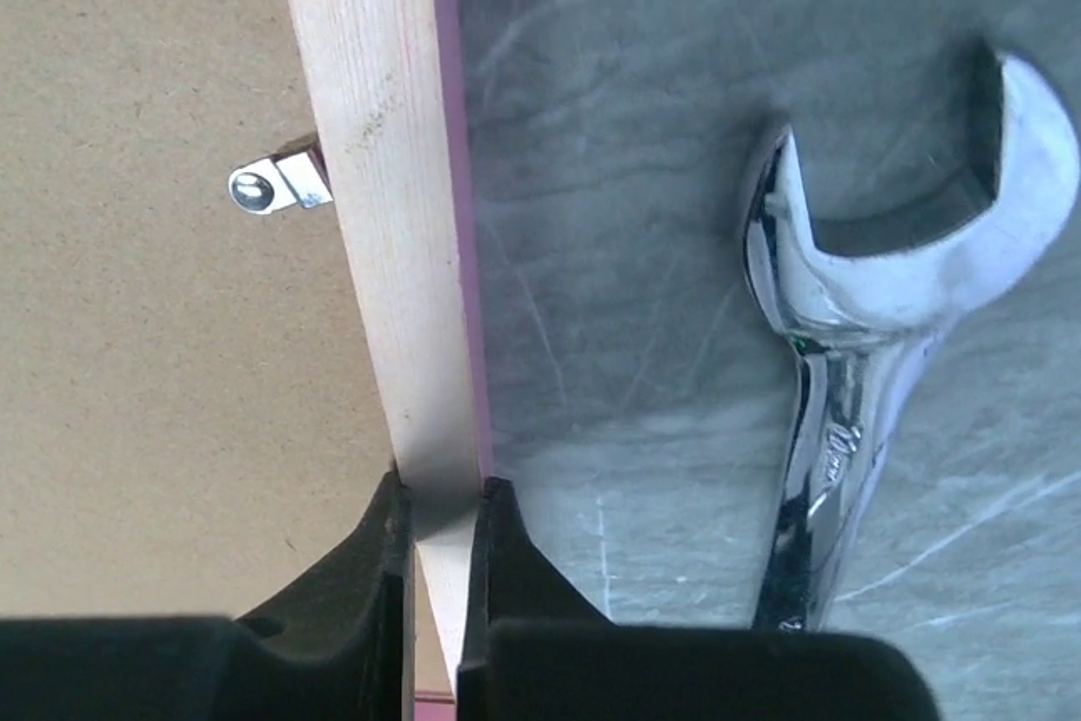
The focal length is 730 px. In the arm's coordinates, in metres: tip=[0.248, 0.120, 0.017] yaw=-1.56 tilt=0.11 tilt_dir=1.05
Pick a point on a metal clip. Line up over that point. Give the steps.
Metal clip: pixel (283, 179)
Spot straight below the gripper: (460, 450)
Gap right in the image ≈ -0.024 m
Gap up in the image ≈ 0.065 m
Image right, in the arm's axes = (cos(yaw), sin(yaw)) = (cos(-1.56), sin(-1.56)) = (0.011, -1.000)
Image up, in the arm's axes = (-sin(yaw), cos(yaw)) = (1.000, 0.011)
Move = gap right × image right + gap up × image up = -0.024 × (0.011, -1.000) + 0.065 × (1.000, 0.011) = (0.065, 0.025) m
Goal = tip + move = (0.248, 0.120) + (0.065, 0.025) = (0.313, 0.145) m
Distance to move = √(0.065² + 0.025²) = 0.070 m
Lined up before the move (within 0.02 m)? 0.070 ≥ 0.02, so no
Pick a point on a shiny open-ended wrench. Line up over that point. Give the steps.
Shiny open-ended wrench: pixel (865, 285)
Spot straight below the gripper: (460, 450)
Gap right in the image ≈ 0.064 m
Gap up in the image ≈ 0.054 m
Image right, in the arm's axes = (cos(yaw), sin(yaw)) = (cos(-1.56), sin(-1.56)) = (0.011, -1.000)
Image up, in the arm's axes = (-sin(yaw), cos(yaw)) = (1.000, 0.011)
Move = gap right × image right + gap up × image up = 0.064 × (0.011, -1.000) + 0.054 × (1.000, 0.011) = (0.055, -0.063) m
Goal = tip + move = (0.248, 0.120) + (0.055, -0.063) = (0.303, 0.057) m
Distance to move = √(0.055² + (-0.063)²) = 0.084 m
Lined up before the move (within 0.02 m)? 0.084 ≥ 0.02, so no
